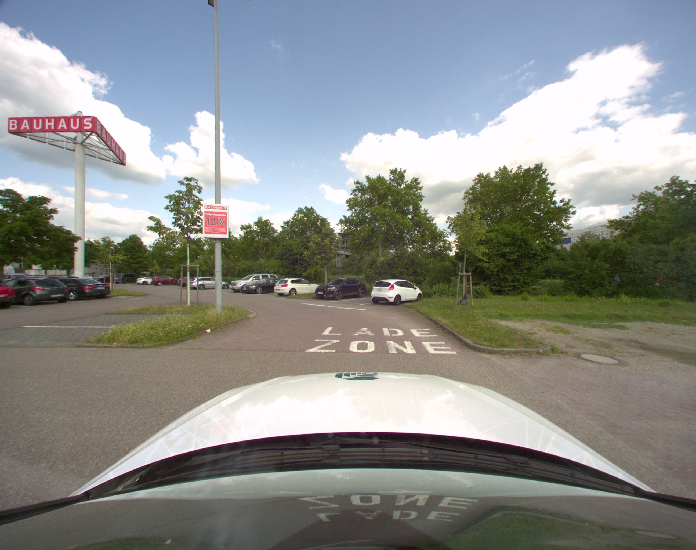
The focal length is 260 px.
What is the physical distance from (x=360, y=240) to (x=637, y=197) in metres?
35.8

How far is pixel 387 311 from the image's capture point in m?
11.7

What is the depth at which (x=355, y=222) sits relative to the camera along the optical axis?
34.3 meters

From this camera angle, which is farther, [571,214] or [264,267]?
[264,267]

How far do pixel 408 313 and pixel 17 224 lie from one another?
2293cm

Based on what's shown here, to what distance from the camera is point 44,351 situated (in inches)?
209

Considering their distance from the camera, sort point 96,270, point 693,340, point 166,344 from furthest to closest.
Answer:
point 96,270, point 693,340, point 166,344

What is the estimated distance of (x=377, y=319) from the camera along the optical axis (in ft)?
31.0

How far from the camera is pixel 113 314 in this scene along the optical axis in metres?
10.6

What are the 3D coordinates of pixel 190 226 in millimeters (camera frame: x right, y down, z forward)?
(-7226, -2043, 11568)

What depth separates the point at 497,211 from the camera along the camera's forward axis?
24.7 metres

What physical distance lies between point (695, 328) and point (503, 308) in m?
4.90

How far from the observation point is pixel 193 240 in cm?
1193

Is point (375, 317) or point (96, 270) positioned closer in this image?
point (375, 317)

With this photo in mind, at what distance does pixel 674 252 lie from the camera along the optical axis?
14672 mm

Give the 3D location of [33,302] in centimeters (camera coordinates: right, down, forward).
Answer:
(-1727, 153, 1407)

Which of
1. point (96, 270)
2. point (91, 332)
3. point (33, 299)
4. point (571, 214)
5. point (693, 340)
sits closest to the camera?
point (693, 340)

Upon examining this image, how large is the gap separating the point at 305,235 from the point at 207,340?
37.3 m

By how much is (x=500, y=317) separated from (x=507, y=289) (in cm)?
1085

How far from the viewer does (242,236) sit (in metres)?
51.4

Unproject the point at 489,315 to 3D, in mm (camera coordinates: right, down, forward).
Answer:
(4891, 1489, 9346)

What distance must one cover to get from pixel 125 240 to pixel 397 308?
66.4 metres

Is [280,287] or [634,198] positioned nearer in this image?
[280,287]
